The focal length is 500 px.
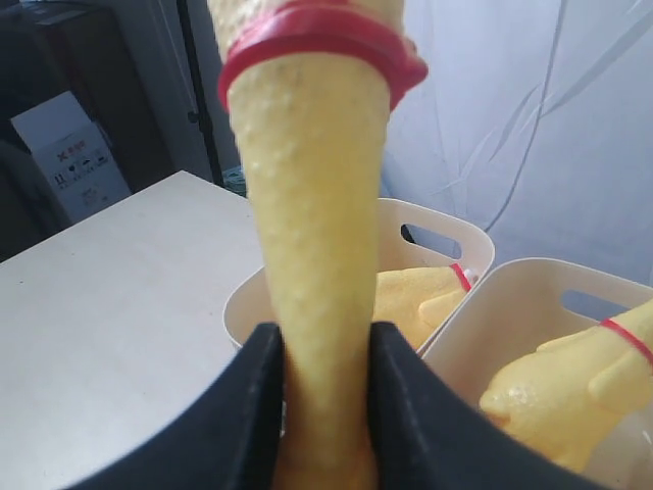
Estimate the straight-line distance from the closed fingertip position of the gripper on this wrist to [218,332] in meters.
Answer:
0.554

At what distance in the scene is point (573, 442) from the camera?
0.360 meters

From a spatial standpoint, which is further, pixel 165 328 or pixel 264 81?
pixel 165 328

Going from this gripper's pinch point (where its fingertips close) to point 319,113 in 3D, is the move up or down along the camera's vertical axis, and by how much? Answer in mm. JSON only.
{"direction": "up", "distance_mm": 53}

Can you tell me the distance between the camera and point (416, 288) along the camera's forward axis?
478 mm

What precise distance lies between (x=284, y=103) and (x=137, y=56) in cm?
201.0

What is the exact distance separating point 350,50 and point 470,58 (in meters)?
0.582

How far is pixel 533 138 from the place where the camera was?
61.8cm

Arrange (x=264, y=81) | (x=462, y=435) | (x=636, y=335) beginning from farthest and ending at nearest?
(x=636, y=335) → (x=264, y=81) → (x=462, y=435)

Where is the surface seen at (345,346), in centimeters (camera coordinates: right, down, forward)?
(0.4, 2.5, 10.2)

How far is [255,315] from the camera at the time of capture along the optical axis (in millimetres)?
487

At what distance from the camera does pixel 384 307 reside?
46.7cm

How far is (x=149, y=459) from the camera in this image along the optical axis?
0.066 metres

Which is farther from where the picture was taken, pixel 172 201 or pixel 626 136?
pixel 172 201

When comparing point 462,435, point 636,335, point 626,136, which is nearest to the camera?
point 462,435

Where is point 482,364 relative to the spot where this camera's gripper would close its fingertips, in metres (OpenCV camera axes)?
(0.144, 0.097, 0.341)

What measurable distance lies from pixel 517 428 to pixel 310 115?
352 mm

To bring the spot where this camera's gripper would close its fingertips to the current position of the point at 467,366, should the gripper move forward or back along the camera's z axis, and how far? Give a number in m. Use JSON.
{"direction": "forward", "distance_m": 0.325}

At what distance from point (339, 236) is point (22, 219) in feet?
7.254

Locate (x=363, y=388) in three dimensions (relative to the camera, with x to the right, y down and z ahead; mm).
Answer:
(8, 34, 105)

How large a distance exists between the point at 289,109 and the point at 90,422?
22.77 inches

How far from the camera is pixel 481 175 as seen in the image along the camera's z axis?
704mm

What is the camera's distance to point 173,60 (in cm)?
171.8

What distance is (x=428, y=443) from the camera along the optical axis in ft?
0.226

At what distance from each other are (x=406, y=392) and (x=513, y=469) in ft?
0.079

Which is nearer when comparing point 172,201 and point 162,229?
point 162,229

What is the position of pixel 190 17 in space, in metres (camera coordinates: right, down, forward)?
(-0.265, -0.406, 1.002)
